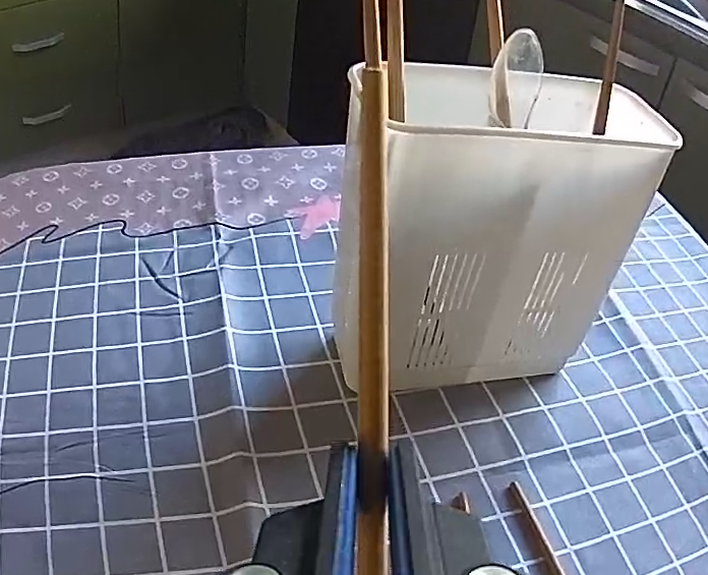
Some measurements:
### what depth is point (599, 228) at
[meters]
roughly 0.269 m

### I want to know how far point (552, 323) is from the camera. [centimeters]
roughly 31.1 cm

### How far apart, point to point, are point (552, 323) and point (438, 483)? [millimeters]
roughly 100 mm

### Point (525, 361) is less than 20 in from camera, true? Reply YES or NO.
YES

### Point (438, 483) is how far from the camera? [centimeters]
roughly 28.9 cm

